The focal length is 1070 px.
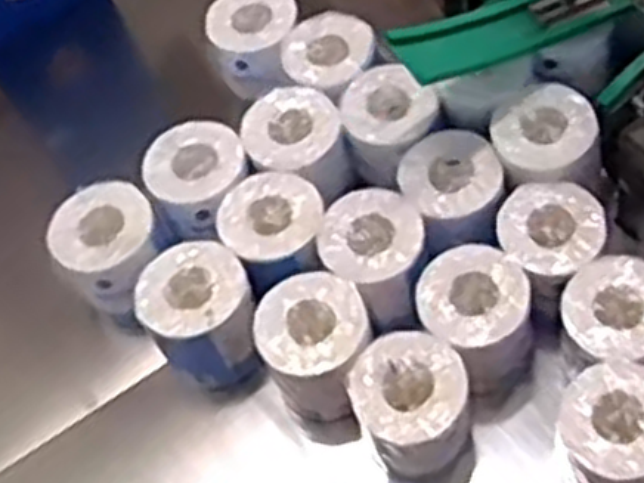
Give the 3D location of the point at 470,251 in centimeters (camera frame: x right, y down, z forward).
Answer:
(13.2, 0.9, 94.0)

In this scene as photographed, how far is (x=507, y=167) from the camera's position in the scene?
0.996 m

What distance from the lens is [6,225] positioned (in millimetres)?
1458

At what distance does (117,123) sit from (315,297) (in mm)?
585

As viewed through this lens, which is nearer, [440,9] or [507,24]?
[507,24]

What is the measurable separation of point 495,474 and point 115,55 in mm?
742

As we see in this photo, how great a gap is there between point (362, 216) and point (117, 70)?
1.817 ft

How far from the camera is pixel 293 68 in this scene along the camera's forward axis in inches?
43.23

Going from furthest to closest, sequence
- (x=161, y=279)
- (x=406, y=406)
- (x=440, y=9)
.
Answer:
1. (x=440, y=9)
2. (x=161, y=279)
3. (x=406, y=406)

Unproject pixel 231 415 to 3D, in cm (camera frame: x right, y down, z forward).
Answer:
(-8.9, 17.3, 108.9)

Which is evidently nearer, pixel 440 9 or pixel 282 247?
pixel 282 247

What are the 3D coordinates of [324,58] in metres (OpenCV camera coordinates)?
(0.002, -0.190, 1.106)

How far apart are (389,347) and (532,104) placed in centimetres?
27.9

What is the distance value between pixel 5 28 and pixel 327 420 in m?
0.651

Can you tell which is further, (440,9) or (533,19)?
(440,9)

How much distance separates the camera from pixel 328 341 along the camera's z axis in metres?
0.935

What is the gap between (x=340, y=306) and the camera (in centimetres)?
95.1

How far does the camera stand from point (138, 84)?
143.6cm

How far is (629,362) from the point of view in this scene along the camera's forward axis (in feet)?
2.888

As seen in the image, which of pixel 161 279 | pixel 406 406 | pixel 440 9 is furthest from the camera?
pixel 440 9

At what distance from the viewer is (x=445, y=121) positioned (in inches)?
42.25

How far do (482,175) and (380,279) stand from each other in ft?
0.469

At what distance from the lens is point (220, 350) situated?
985mm
